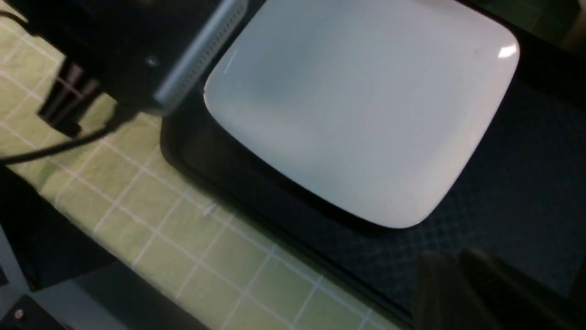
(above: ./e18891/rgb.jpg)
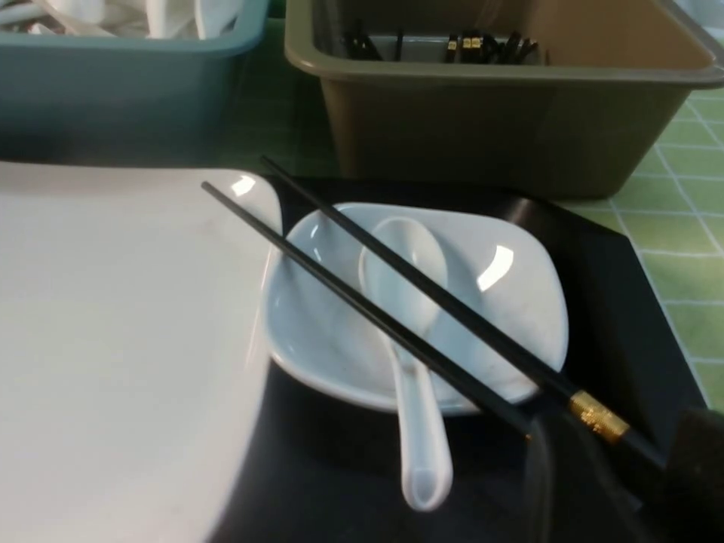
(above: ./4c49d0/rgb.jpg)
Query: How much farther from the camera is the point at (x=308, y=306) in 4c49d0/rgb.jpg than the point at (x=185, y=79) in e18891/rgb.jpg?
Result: 3.1 inches
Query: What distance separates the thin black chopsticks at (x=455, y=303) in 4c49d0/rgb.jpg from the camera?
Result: 11.0 inches
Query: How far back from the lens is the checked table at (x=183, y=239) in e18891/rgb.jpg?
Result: 14.5 inches
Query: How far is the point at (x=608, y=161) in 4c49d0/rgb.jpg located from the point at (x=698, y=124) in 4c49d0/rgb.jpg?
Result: 6.1 inches
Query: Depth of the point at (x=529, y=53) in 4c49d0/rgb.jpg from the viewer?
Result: 22.4 inches
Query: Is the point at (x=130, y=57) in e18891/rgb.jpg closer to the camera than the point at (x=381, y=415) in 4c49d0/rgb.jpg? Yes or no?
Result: Yes
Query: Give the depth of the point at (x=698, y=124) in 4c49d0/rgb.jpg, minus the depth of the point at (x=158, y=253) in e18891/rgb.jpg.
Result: 5.1 inches
